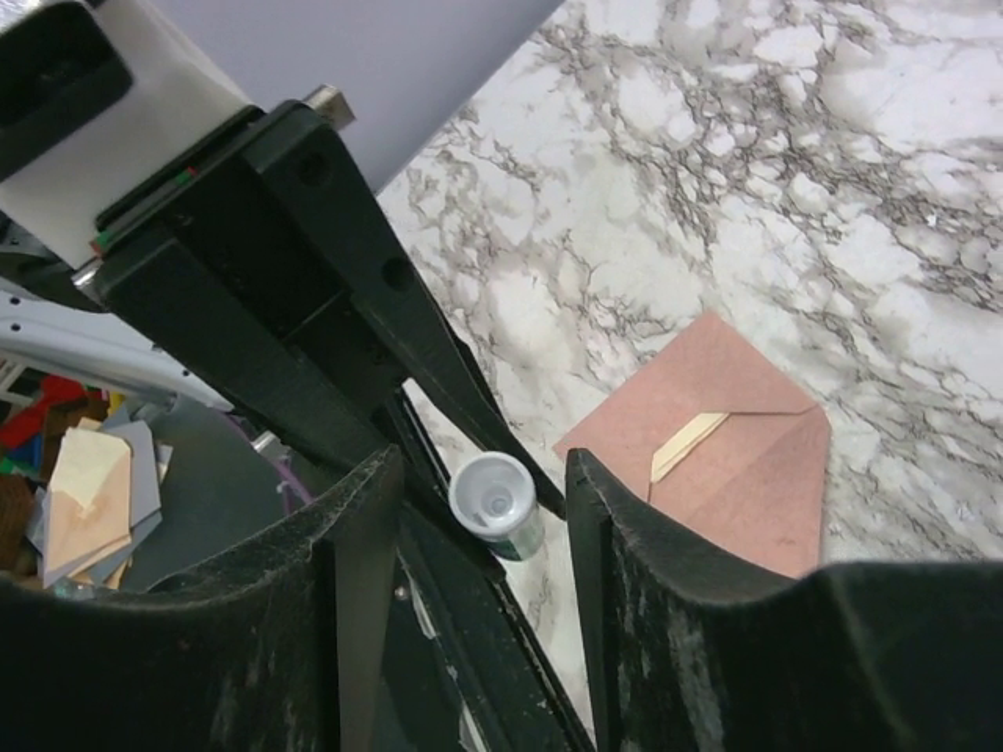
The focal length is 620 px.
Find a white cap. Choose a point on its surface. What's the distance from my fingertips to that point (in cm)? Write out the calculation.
Where the fingertips would meet: at (482, 461), depth ≈ 14.9 cm
White cap: at (492, 492), depth ≈ 14.9 cm
Ahead = object depth − fingertip depth = 14.9 − 14.9 = 0.0 cm
Right of the fingertips ≈ 0.3 cm
Down from the fingertips ≈ 0.8 cm
Total distance = √(ahead² + right² + down²) = √(0.0² + 0.3² + 0.8²) = 0.9 cm
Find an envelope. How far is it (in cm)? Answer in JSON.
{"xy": [746, 486], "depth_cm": 41.1}
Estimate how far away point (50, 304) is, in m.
0.421
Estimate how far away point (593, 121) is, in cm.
59.3
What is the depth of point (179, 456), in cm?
76.4
